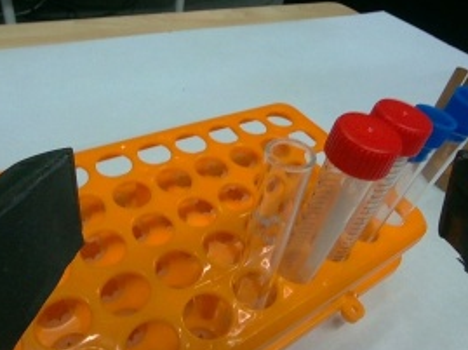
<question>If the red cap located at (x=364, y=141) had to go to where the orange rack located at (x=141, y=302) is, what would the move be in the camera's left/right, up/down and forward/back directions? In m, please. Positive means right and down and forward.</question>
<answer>(-0.071, 0.060, 0.036)</answer>
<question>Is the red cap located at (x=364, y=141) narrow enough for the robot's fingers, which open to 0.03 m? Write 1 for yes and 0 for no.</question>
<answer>1</answer>
